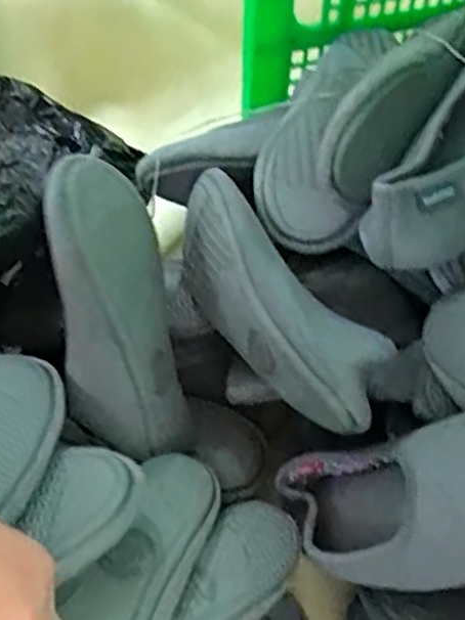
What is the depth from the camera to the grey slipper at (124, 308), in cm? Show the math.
Edges: (82, 154), (138, 460)
Real span across the view ≈ 22.0 cm
Span in the image = √((138 - 82)² + (460 - 154)²) = 311 px
Focal length ≈ 680 px
Depth = focal length × real span / span in the image = 680 × 22.0 / 311 = 48.1 cm
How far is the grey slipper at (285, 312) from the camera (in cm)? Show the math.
Edges: (186, 223), (371, 413)
Real span across the view ≈ 19.0 cm
Span in the image = √((371 - 186)² + (413 - 223)²) = 265 px
Depth = focal length × real span / span in the image = 680 × 19.0 / 265 = 48.8 cm
